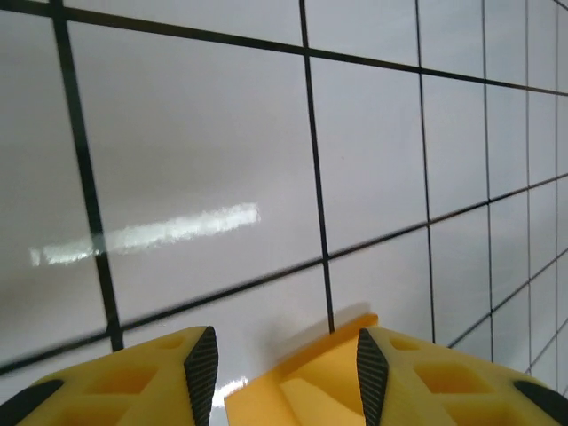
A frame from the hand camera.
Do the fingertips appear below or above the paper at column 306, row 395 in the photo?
above
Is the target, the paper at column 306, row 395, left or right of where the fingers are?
right
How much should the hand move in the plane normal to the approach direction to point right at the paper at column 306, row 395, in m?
right 0.010; down 0.082
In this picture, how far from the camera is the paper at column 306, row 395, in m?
0.170
